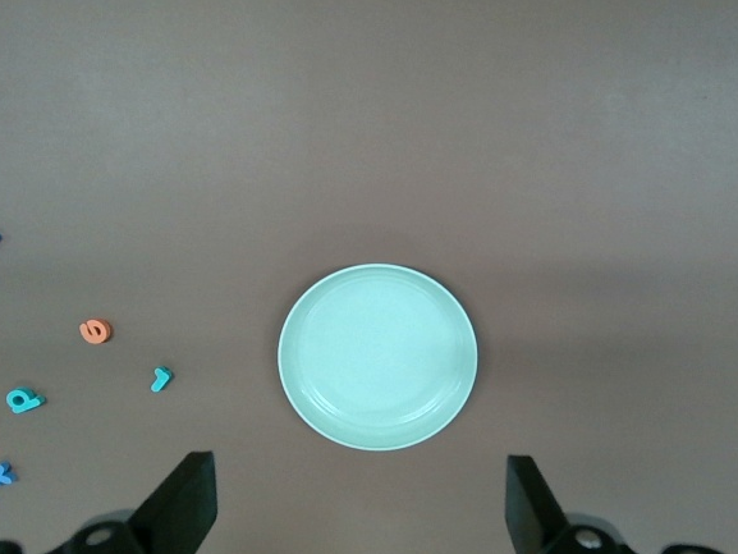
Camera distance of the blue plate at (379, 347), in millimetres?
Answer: 513
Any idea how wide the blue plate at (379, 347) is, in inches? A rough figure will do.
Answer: 8
